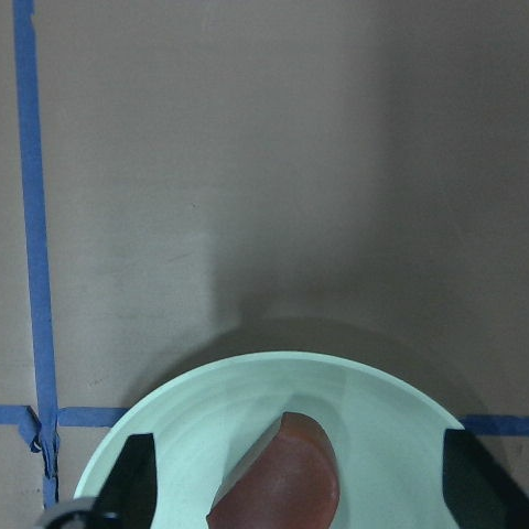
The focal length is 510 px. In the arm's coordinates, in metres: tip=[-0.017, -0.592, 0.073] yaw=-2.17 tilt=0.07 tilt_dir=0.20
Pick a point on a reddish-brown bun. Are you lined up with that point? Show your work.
Reddish-brown bun: at (276, 485)
Going straight down, the gripper lands at: (293, 384)
Error right in the image ≈ -0.008 m
Error up in the image ≈ -0.031 m
Image right, in the arm's axes = (cos(yaw), sin(yaw)) = (cos(-2.17), sin(-2.17)) = (-0.564, -0.826)
Image up, in the arm's axes = (-sin(yaw), cos(yaw)) = (0.826, -0.564)
Move = error right * image right + error up * image up = -0.008 * (-0.564, -0.826) + (-0.031) * (0.826, -0.564) = (-0.021, 0.024) m
New position = tip + move = (-0.017, -0.592) + (-0.021, 0.024) = (-0.038, -0.568) m
Distance to move = sqrt((-0.021)^2 + 0.024^2) = 0.032 m
Lined up (within 0.02 m)? 0.032 >= 0.02, so no
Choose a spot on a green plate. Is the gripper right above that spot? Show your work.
Green plate: at (386, 408)
Going straight down, the gripper lands at: (293, 384)
Error right in the image ≈ 0.040 m
Error up in the image ≈ -0.010 m
Image right, in the arm's axes = (cos(yaw), sin(yaw)) = (cos(-2.17), sin(-2.17)) = (-0.564, -0.826)
Image up, in the arm's axes = (-sin(yaw), cos(yaw)) = (0.826, -0.564)
Move = error right * image right + error up * image up = 0.040 * (-0.564, -0.826) + (-0.010) * (0.826, -0.564) = (-0.031, -0.027) m
New position = tip + move = (-0.017, -0.592) + (-0.031, -0.027) = (-0.048, -0.619) m
Distance to move = sqrt((-0.031)^2 + (-0.027)^2) = 0.041 m
Lined up (within 0.02 m)? 0.041 >= 0.02, so no
